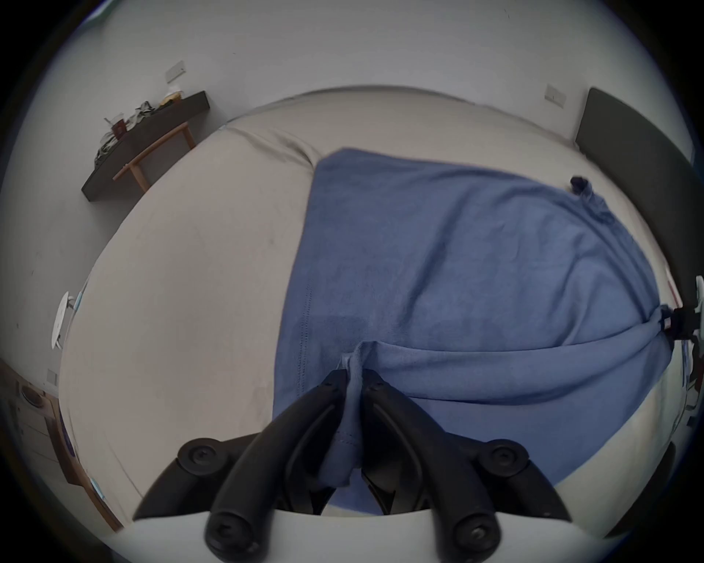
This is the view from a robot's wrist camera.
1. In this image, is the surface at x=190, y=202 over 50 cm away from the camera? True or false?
false
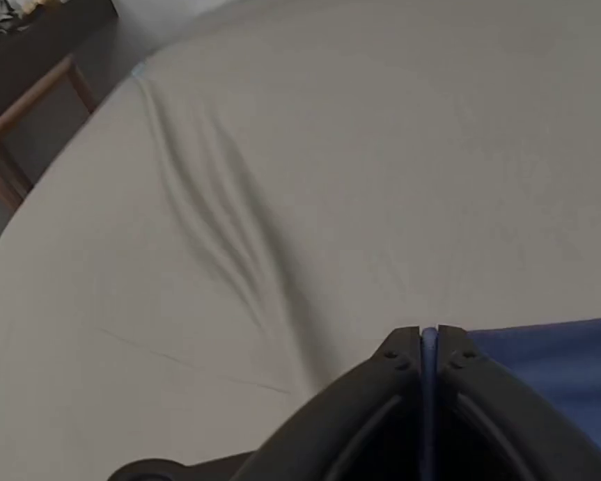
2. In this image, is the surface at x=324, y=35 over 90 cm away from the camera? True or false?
false
